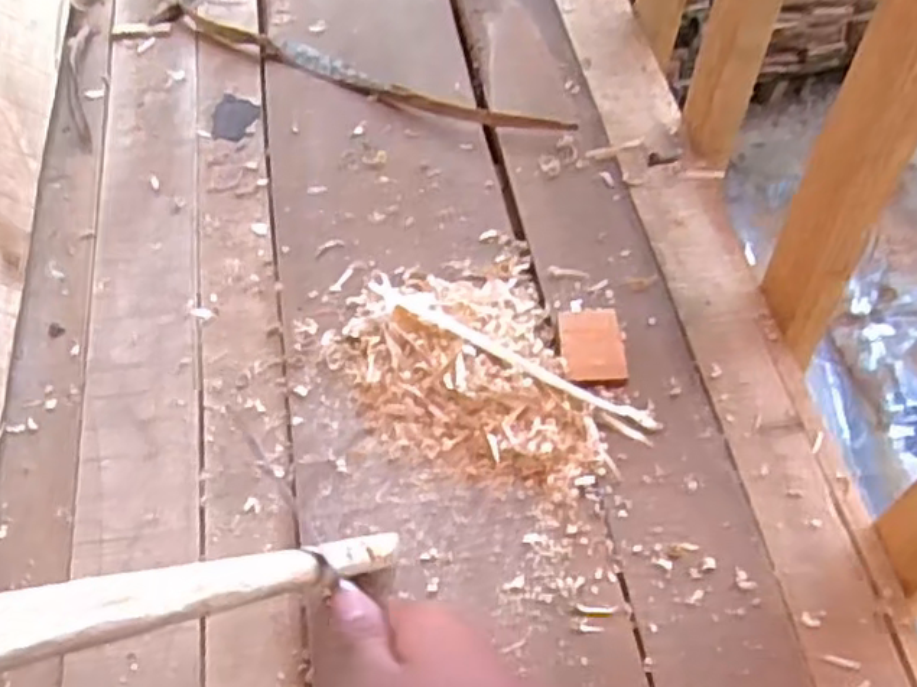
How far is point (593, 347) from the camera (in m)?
0.638
